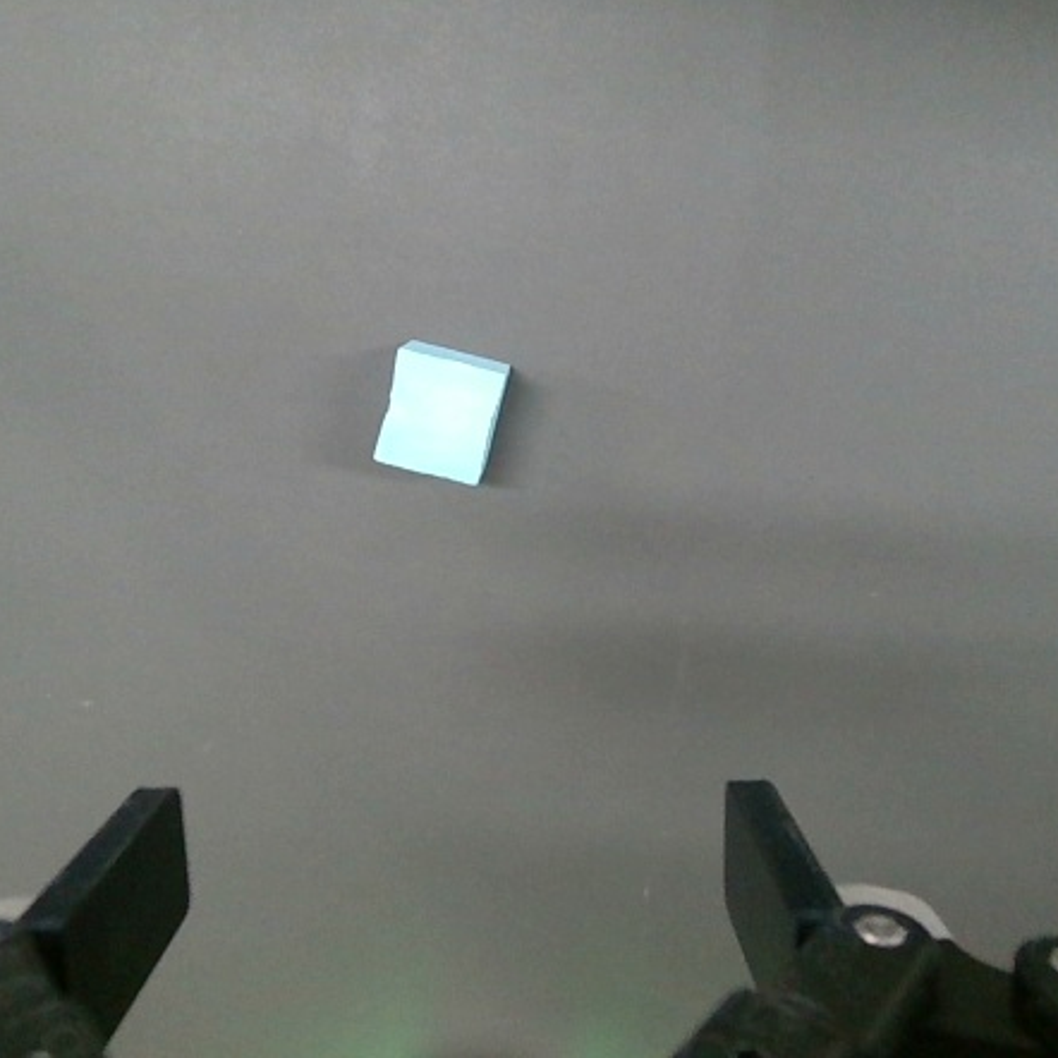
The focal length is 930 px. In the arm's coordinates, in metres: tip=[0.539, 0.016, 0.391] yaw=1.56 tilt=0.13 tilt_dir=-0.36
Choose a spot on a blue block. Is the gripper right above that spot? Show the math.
Blue block: pixel (448, 393)
Spot straight below the gripper: (529, 460)
Error right in the picture ≈ -0.038 m
Error up in the picture ≈ 0.046 m
Picture right, in the arm's axes = (cos(yaw), sin(yaw)) = (cos(1.56), sin(1.56)) = (0.011, 1.000)
Picture up, in the arm's axes = (-sin(yaw), cos(yaw)) = (-1.000, 0.011)
Move = error right * picture right + error up * picture up = -0.038 * (0.011, 1.000) + 0.046 * (-1.000, 0.011) = (-0.046, -0.037) m
New position = tip + move = (0.539, 0.016) + (-0.046, -0.037) = (0.493, -0.021) m
Distance to move = sqrt((-0.046)^2 + (-0.037)^2) = 0.059 m
Lined up (within 0.02 m)? 0.059 >= 0.02, so no
